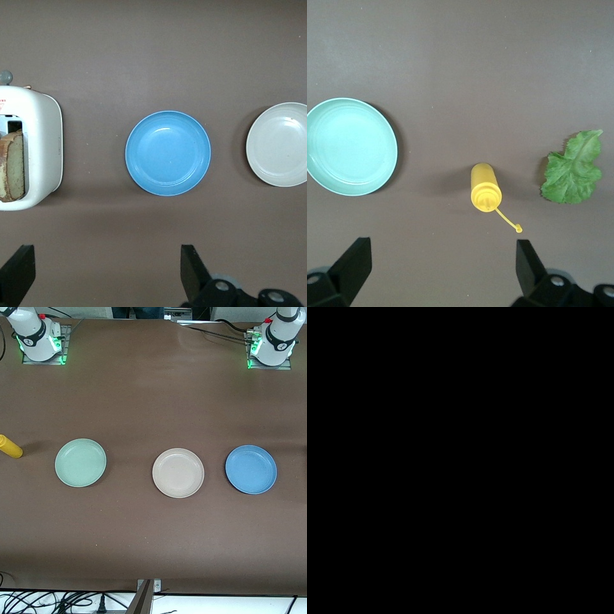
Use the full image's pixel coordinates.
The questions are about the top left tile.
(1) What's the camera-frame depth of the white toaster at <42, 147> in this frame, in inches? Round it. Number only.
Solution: 17
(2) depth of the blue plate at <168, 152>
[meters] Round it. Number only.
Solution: 0.59
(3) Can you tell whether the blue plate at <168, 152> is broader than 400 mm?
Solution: no
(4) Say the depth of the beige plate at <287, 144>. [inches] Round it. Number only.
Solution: 23
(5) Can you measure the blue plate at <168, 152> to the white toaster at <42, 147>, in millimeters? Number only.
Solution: 294
